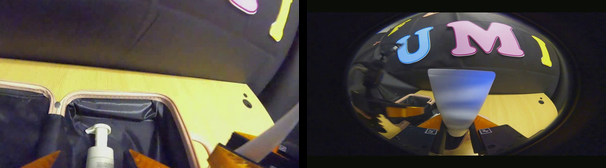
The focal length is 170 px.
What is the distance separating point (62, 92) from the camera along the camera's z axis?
36.4cm

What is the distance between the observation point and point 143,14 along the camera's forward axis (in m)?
0.313

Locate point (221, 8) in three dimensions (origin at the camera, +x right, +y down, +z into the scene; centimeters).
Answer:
(19.3, -19.6, 33.8)

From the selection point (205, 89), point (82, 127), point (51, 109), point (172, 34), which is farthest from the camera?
point (205, 89)

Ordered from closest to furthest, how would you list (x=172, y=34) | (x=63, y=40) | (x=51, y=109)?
(x=51, y=109), (x=63, y=40), (x=172, y=34)

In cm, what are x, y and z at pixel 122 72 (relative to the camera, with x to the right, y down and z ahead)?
(-8.1, -4.0, 49.8)

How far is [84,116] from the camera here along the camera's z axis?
306 millimetres

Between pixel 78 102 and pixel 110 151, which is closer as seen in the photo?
pixel 110 151

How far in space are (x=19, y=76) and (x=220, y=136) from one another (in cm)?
59.3

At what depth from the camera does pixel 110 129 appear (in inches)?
12.04

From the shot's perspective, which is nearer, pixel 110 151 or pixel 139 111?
pixel 110 151

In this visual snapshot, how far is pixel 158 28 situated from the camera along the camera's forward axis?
14.00 inches

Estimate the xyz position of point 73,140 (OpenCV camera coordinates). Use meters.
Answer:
(-0.128, 0.117, 0.257)

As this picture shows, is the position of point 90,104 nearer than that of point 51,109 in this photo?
No

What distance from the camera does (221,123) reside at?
472mm

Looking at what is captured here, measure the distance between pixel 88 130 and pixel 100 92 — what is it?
0.282 ft

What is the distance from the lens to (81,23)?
0.294 m

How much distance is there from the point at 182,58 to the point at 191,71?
0.321 feet

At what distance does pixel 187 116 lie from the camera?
1.475ft

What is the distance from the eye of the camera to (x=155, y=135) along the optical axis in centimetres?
32.7

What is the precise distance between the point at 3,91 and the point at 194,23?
45.7 centimetres

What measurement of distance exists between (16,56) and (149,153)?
1.436 ft

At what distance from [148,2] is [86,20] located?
13.2 cm
